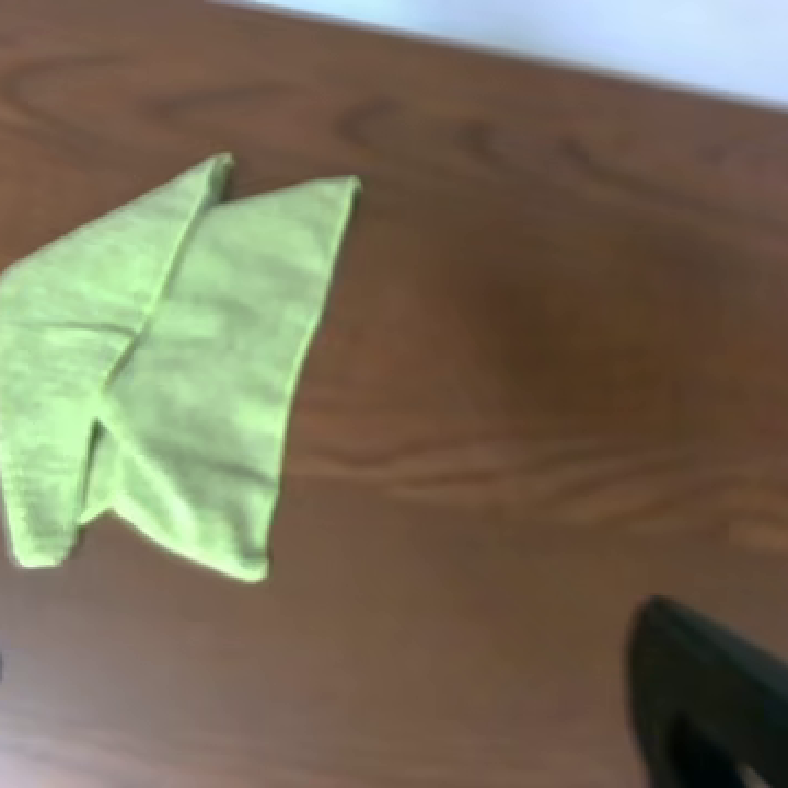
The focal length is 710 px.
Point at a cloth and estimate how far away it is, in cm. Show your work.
Pixel: (156, 316)
Endpoints: (126, 519), (185, 174)
Size in pixels = √((185 − 126)² + (519 − 174)²) = 350 px
True size ≈ 22.8 cm
Distance = focal length × true size / size in pixels = 710 × 22.8 / 350 = 46.3 cm
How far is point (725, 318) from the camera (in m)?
0.50
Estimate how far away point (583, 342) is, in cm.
48.8
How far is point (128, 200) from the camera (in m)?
0.48
